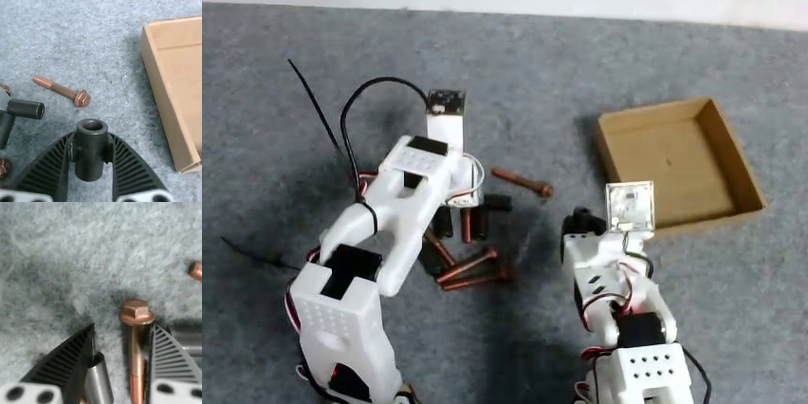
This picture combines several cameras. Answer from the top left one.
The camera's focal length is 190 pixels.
the black sleeve at pixel (90, 156) physical width = 2.5 centimetres.
sensor-to-black sleeve at pixel (90, 156) distance = 11.7 centimetres.
the black sleeve at pixel (90, 156) measured length = 4.1 centimetres.
